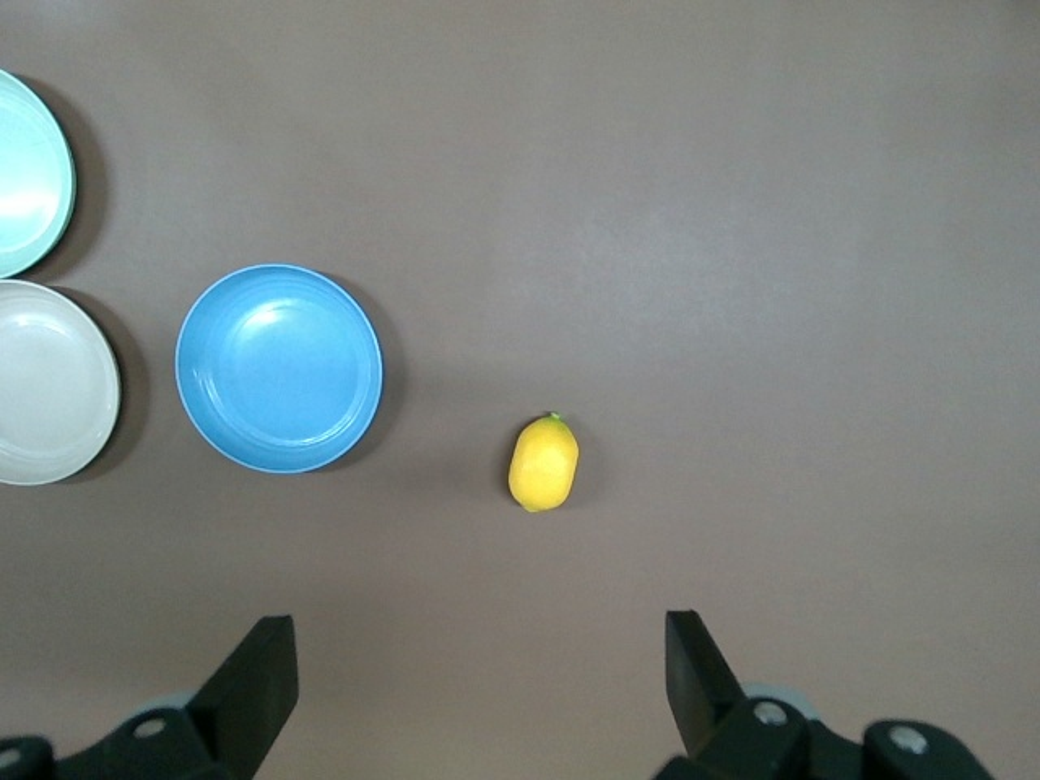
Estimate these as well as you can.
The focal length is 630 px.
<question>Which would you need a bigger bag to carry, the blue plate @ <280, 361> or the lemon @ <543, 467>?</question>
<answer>the blue plate</answer>
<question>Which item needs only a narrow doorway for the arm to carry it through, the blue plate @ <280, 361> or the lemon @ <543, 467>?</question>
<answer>the lemon</answer>
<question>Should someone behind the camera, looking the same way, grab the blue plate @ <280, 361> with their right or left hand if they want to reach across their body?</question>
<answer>right</answer>
